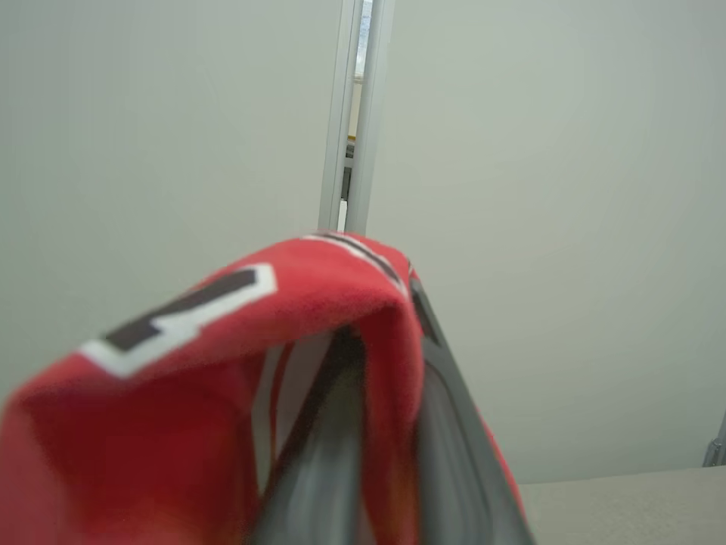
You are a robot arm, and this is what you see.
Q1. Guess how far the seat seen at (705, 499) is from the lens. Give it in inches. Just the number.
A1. 16.9

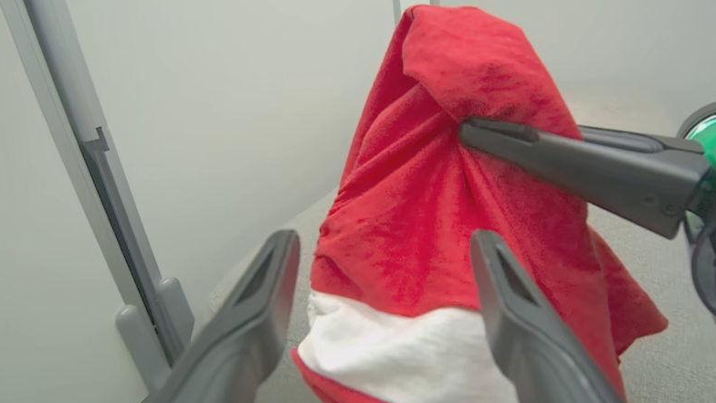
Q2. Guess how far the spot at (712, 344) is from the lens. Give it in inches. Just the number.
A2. 12.6

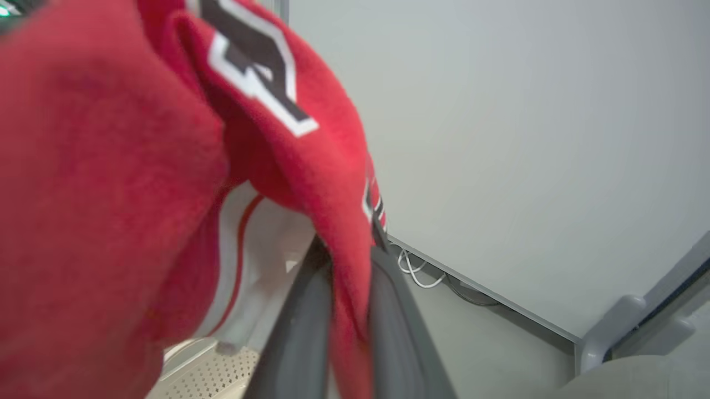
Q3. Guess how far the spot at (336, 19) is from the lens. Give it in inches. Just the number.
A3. 25.9

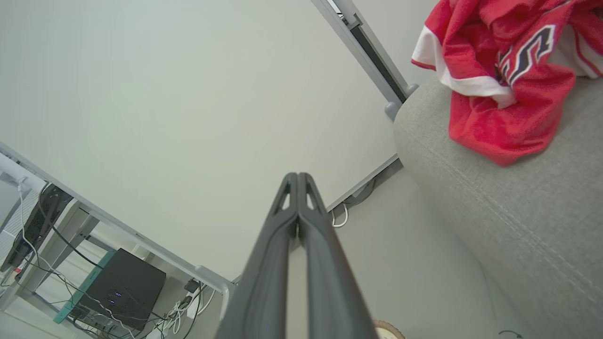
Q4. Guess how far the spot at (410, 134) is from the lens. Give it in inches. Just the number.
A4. 15.3

